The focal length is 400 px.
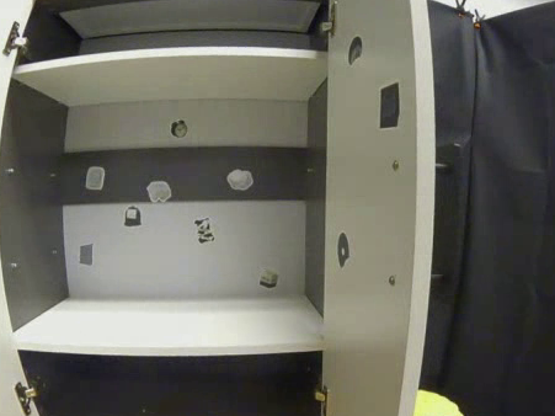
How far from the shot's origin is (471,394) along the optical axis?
72.7cm

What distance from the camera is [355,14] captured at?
316 millimetres

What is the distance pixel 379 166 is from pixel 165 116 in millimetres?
399

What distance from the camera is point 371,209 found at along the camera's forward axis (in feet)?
0.901

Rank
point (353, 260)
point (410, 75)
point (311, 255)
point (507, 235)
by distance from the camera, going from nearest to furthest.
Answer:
1. point (410, 75)
2. point (353, 260)
3. point (311, 255)
4. point (507, 235)

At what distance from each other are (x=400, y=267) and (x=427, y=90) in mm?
120

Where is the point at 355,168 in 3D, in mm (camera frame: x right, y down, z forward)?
(62, -37, 313)

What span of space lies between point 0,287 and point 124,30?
0.468 metres

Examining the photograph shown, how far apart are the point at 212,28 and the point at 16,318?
21.62 inches

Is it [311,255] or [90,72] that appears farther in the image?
[311,255]

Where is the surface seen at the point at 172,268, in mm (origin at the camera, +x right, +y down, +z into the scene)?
(-155, 98, 561)

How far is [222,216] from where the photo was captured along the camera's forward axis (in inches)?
22.39

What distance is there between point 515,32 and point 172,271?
89.8cm

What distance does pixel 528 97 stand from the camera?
0.678 m

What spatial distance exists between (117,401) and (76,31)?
648 millimetres

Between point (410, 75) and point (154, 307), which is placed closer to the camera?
point (410, 75)

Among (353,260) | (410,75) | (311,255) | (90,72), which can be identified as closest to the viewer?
(410,75)

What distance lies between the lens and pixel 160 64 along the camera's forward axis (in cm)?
42.7

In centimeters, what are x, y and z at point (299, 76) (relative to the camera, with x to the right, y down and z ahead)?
(2.5, -19.1, 48.2)

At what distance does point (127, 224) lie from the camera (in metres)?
0.551

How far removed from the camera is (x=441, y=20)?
77.2 cm

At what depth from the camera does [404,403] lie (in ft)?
0.685

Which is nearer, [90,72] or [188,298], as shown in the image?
[90,72]
